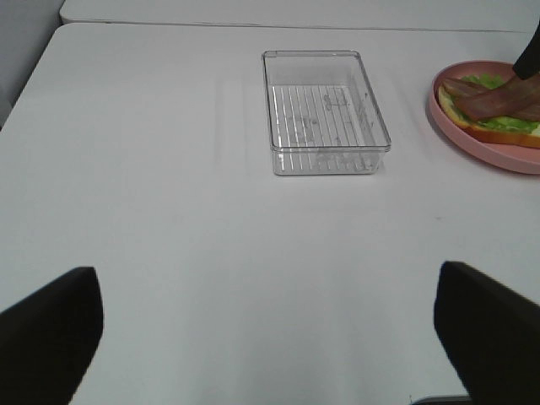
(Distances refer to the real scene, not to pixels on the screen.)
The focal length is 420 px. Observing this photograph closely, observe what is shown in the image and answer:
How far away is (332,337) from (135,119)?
0.354 m

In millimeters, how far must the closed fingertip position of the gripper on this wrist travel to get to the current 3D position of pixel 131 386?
262

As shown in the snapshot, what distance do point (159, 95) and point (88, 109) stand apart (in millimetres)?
92

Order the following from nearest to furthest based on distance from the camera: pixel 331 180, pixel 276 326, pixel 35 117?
pixel 276 326, pixel 331 180, pixel 35 117

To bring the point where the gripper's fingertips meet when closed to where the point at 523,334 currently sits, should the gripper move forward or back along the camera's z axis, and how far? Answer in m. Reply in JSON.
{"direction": "back", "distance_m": 0.036}

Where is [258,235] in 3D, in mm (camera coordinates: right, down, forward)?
(-10, 53, 423)

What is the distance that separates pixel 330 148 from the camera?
45.7 cm

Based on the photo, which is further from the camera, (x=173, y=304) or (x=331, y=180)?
(x=331, y=180)

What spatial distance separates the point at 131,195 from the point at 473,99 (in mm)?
435

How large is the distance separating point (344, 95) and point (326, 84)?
3.4 centimetres

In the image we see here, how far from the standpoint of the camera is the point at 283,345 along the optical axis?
351 millimetres

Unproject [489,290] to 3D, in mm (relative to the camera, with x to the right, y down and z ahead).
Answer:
(52, 25, 98)

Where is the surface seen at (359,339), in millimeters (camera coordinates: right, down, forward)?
(78, 133, 358)

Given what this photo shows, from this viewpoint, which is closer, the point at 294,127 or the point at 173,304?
the point at 173,304

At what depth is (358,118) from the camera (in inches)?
21.74

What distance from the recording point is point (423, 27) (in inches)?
28.47

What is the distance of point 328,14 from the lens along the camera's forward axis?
2.421 ft

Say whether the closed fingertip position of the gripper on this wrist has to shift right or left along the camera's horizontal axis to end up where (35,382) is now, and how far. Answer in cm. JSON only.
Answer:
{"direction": "left", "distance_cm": 4.9}

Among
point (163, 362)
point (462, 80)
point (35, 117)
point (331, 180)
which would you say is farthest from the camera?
point (462, 80)

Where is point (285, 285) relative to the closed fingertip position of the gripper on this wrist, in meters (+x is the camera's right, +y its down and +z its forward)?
(0.016, 0.063, 0.268)

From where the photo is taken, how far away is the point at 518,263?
0.417 m

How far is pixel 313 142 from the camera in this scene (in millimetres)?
521

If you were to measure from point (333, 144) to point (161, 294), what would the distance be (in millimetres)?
274

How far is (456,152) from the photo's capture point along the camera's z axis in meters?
0.519

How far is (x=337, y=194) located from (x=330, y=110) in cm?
14.7

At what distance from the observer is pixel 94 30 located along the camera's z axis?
663 millimetres
